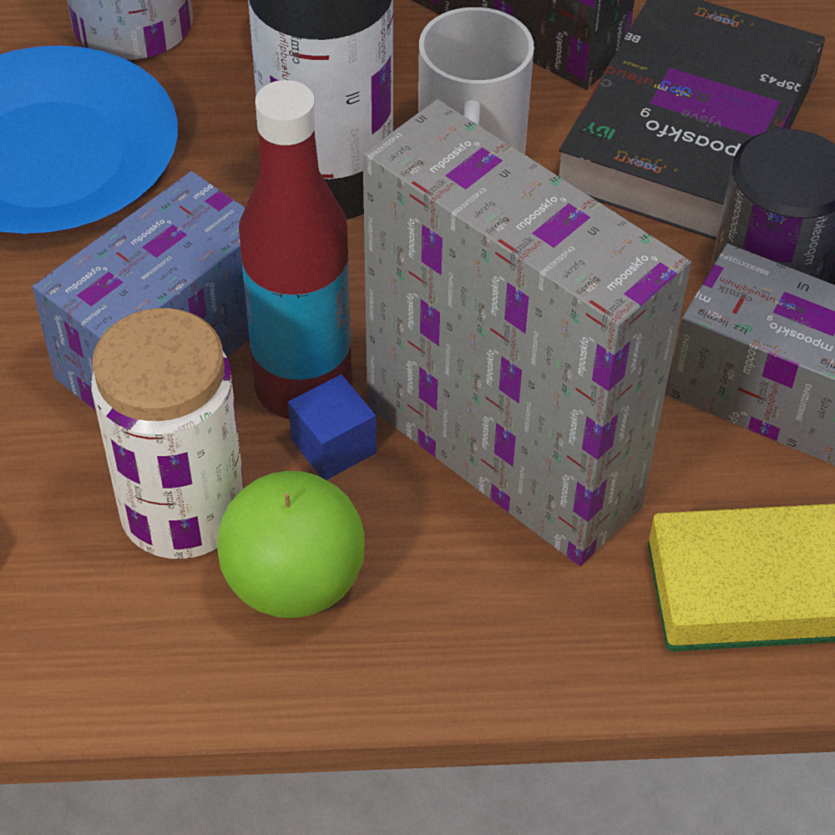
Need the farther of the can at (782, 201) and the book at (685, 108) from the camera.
the book
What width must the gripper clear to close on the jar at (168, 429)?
71 millimeters
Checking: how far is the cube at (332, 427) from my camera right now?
1012 millimeters
